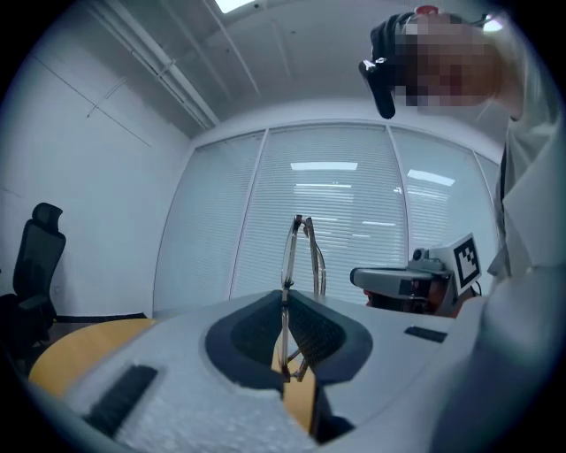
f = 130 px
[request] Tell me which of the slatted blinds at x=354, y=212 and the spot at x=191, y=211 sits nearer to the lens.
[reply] The slatted blinds at x=354, y=212.
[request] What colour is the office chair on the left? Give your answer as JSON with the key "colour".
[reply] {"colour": "black"}
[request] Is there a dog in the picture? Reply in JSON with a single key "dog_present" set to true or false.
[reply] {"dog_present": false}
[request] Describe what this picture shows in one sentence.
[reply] A wide-angle view from a gripper in an office-like room shows a person with a blurred face wearing a device on their head, an office chair on the left, and glass panels with blinds in the background.
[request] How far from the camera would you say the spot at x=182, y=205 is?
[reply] 124.4 cm.
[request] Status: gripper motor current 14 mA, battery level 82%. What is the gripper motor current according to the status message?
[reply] The gripper motor current is 14 mA.
